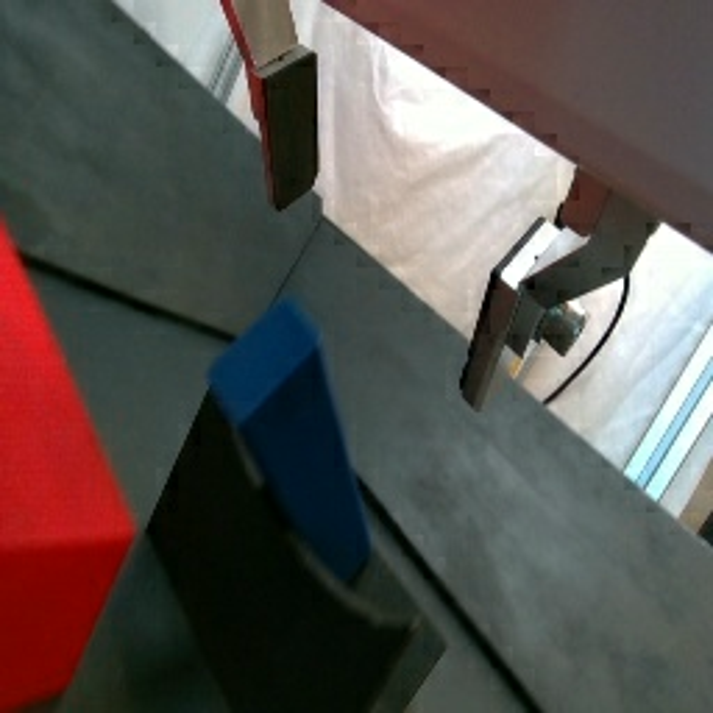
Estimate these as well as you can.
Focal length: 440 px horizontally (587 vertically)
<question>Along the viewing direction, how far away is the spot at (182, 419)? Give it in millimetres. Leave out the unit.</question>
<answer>307</answer>
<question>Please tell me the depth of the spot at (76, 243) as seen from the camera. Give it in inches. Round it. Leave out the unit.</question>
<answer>14</answer>
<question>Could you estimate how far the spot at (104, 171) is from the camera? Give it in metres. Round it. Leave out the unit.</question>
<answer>0.37</answer>
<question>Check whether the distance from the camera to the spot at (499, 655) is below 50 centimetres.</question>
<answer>yes</answer>
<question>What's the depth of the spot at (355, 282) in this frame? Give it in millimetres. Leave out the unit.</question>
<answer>567</answer>
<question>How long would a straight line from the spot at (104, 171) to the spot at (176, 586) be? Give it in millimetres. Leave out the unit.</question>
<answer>296</answer>
